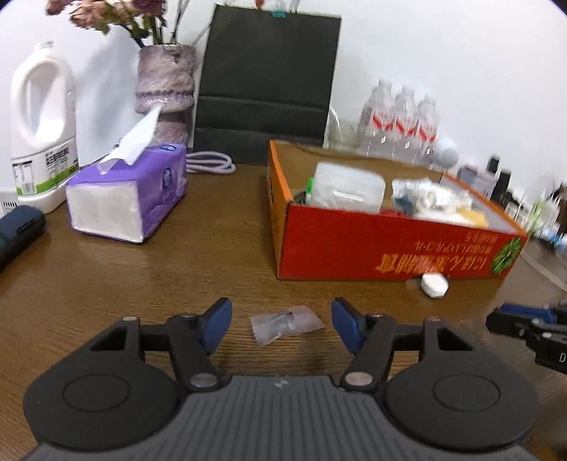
- Which of pixel (166, 140) and pixel (353, 289) is at the greater distance from the camera?
- pixel (166, 140)
- Which of pixel (176, 334) and pixel (175, 147) is at the greater distance from the camera?
- pixel (175, 147)
- Which of pixel (249, 237) and pixel (197, 76) is at the greater distance from the camera?
- pixel (197, 76)
- If you stretched a string from pixel (424, 81) straight to pixel (166, 140), how long would it be?
- around 64 cm
- Compute the depth of pixel (424, 81) in camera coordinates.
- around 52 cm
- If you stretched a string from pixel (249, 237) straight to pixel (175, 147), how long would it be?
- around 15 cm
